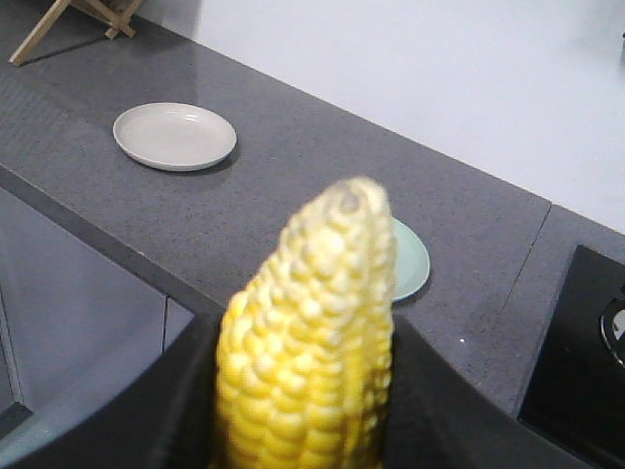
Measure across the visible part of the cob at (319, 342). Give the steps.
True span ≈ 3.3 cm
Endpoints: (220, 333), (389, 350)
Span in pixels = √((389 − 220)² + (350 − 333)²) = 170 px
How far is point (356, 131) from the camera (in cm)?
111.0
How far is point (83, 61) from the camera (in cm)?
112.8
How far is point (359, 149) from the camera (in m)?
1.052
